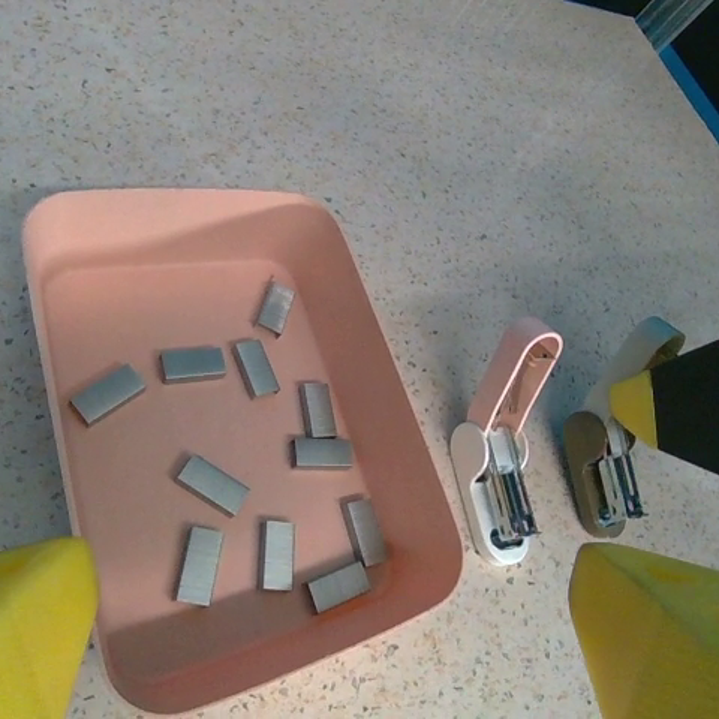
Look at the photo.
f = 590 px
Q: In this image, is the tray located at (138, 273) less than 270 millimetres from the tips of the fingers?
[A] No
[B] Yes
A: [B] Yes
